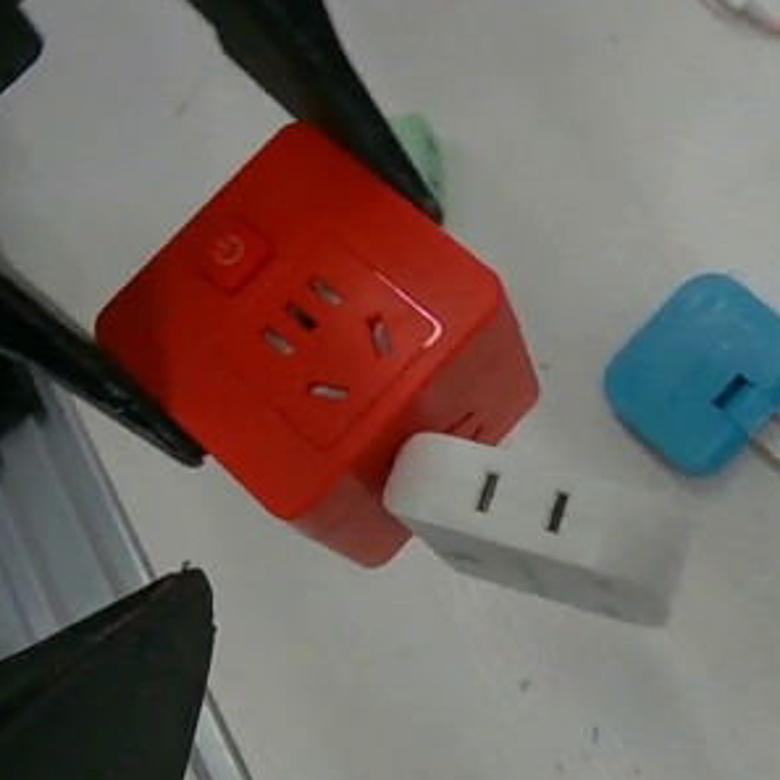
Suppose a caption reads 'the red cube socket appears on the right side of the plug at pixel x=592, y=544'. Is the caption in error?
=> yes
Which side of the frame, left or right, holds the plug?
=> right
Tearing strips off a print of this image starting at its bottom, which of the plug or the red cube socket is torn away first?
=> the plug
